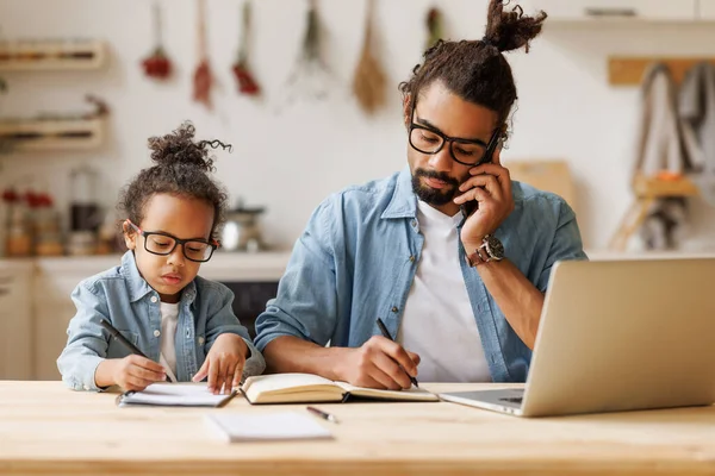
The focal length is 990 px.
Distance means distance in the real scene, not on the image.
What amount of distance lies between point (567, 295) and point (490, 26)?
86 centimetres

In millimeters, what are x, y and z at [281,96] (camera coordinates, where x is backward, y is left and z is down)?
(-4594, 351, -655)

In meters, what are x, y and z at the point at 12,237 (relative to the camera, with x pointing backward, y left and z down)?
(-4.37, 1.52, 0.00)

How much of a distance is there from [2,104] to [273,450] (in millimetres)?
3809

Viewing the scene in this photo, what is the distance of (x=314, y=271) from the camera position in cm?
207

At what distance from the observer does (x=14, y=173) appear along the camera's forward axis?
461cm

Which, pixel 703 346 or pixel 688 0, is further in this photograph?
pixel 688 0

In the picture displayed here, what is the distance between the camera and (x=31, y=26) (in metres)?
4.57

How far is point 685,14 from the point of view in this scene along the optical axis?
430 cm

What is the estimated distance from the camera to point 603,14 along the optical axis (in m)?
4.29

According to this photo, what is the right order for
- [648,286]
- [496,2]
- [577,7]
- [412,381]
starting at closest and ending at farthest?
[648,286] < [412,381] < [496,2] < [577,7]

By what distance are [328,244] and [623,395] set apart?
78 centimetres

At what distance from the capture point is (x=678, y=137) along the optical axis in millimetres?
4441

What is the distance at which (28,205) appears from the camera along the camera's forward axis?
450 cm

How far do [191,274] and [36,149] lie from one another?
9.74 feet

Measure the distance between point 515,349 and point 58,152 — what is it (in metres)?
3.15

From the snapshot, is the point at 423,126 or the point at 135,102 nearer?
the point at 423,126

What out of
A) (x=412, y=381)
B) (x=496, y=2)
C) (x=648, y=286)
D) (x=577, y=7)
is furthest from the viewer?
(x=577, y=7)

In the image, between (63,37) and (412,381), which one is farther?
(63,37)

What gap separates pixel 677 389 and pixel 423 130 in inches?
27.2

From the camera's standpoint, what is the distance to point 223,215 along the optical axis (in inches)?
80.4

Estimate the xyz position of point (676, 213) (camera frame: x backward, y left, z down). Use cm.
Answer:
(-449, -145, -11)

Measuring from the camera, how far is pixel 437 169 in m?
1.93
